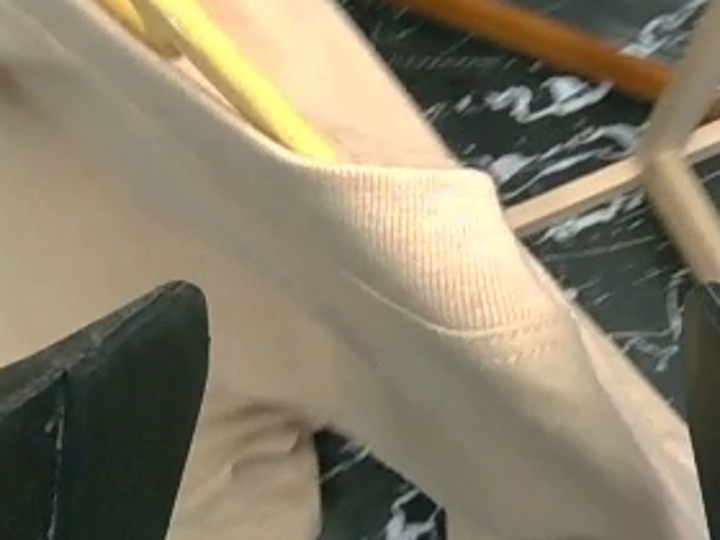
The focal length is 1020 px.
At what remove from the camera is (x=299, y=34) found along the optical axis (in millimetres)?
227

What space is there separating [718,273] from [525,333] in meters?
0.376

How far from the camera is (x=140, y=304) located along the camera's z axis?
0.474 ft

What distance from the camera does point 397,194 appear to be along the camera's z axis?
6.12 inches

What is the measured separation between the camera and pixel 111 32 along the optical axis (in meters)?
0.168

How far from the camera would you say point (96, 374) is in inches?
4.63

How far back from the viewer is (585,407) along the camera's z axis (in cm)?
16.7

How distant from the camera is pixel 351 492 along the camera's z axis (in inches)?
20.02

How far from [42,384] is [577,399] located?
88 mm

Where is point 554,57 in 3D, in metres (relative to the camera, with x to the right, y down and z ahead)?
(0.110, -0.121, 0.562)

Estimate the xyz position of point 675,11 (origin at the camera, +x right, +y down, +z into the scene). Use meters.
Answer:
(0.191, -0.157, 0.587)

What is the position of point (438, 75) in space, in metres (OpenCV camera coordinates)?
(0.045, -0.112, 0.577)

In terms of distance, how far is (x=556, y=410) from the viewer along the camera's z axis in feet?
0.545

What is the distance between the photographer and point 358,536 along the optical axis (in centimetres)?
50.2

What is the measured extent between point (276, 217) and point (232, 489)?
1.089 feet
